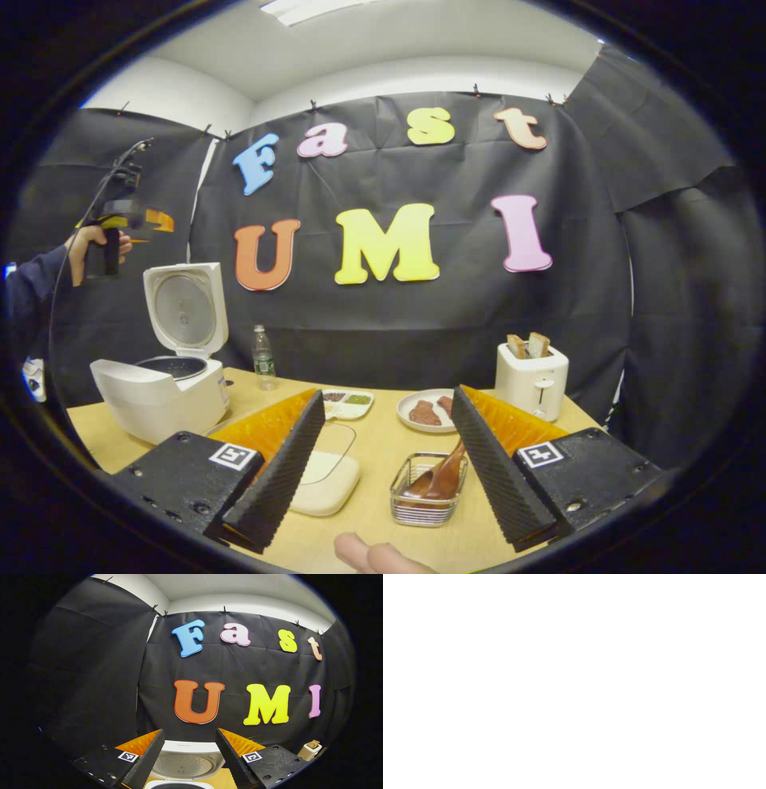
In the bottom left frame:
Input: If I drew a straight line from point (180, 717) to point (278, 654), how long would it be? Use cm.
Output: 83.3 centimeters.
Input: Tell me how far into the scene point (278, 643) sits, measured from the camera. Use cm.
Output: 58.4 centimeters.
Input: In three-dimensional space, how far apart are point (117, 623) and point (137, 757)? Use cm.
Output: 79.8 centimeters.
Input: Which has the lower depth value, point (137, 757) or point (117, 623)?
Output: Point (137, 757).
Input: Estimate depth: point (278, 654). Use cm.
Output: 57.8 centimeters.
